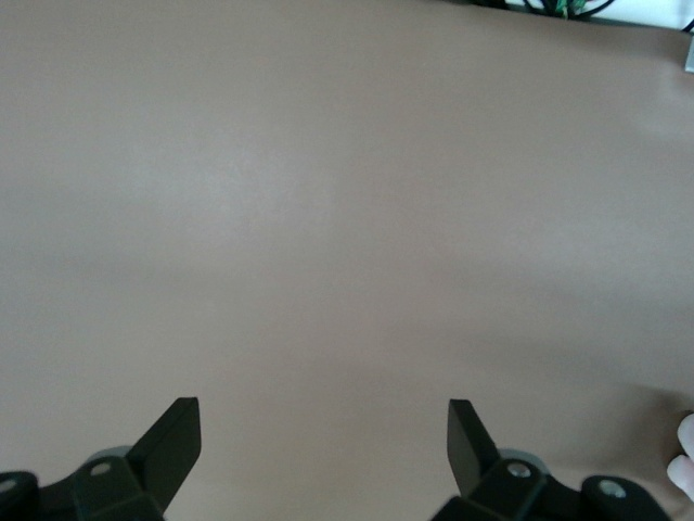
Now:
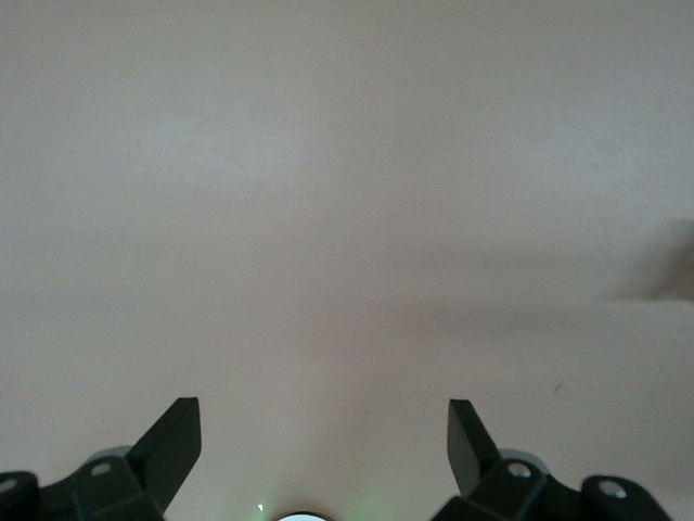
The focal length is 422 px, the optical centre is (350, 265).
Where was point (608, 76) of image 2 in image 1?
[569, 218]
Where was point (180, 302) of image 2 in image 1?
[77, 394]
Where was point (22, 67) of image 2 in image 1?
out of view
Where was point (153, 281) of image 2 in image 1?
[51, 368]
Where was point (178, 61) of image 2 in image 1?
[108, 143]
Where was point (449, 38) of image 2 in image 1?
[396, 156]
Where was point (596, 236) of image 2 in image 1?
[542, 390]
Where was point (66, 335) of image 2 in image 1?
out of view
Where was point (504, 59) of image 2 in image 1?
[455, 185]
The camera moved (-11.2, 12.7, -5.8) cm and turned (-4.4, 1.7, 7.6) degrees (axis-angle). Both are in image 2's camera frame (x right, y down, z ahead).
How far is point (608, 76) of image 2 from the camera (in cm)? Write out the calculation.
In image 1: (569, 218)
Lens distortion: small
Without the rotation = (569, 218) rotated by (4.4, -1.7, -7.6) degrees = (546, 158)
Shift in y = 158 - 76 = 82 px
Pixels from centre = 158 - 265 = -107 px
Depth = (focal length × move down - pixels from centre × move ahead) / shift = (422 × 12.7 - (-107) × (-5.8)) / 82 = (5359.4 - 620.6) / 82 = 4738.8 / 82 = 57.8 cm
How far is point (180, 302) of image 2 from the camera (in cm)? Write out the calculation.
In image 1: (77, 394)
Lens distortion: small
Without the rotation = (77, 394) rotated by (4.4, -1.7, -7.6) degrees = (83, 397)
Shift in x = 83 - 180 = -97 px
Pixels from centre = 83 - 350 = -267 px
Depth = (focal length × move right - pixels from centre × move ahead) / shift = (422 × (-11.2) - (-267) × (-5.8)) / (-97) = (-4726.4 - 1548.6) / (-97) = -6275 / (-97) = 64.7 cm
